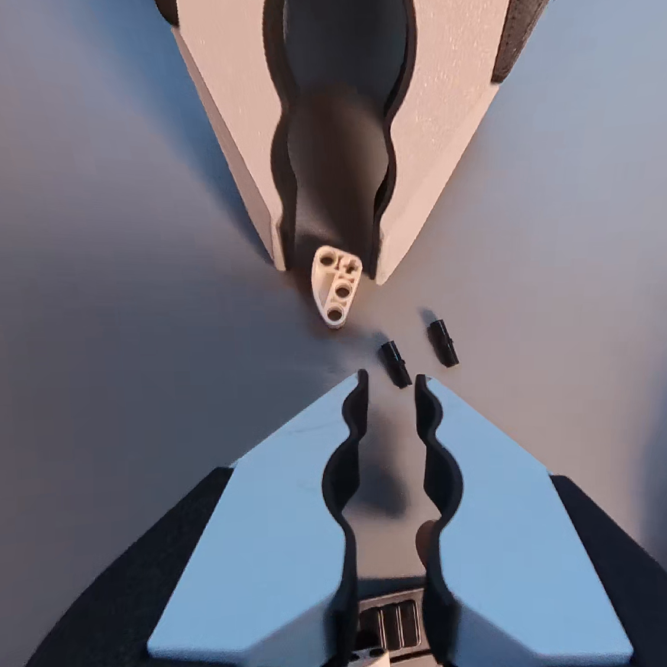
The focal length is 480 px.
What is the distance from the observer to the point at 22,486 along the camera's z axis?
15.8 cm

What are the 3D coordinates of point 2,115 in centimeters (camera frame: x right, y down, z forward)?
(-10.1, -6.3, 18.1)

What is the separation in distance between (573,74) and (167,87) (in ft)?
0.455

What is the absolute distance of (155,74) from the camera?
0.601 ft

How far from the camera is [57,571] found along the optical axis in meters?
0.153

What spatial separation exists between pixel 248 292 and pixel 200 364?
0.029m

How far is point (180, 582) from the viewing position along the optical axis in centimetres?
7.0

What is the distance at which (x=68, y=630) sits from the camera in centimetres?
6.4

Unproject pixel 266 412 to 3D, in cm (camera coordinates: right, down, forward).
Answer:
(-2.1, 2.9, 16.1)

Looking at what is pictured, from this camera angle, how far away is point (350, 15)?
18.5 cm

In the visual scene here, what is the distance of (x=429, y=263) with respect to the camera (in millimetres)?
168

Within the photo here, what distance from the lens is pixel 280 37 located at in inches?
5.17

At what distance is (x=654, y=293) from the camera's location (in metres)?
0.164

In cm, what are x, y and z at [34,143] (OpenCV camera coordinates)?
(-9.2, -5.5, 17.9)
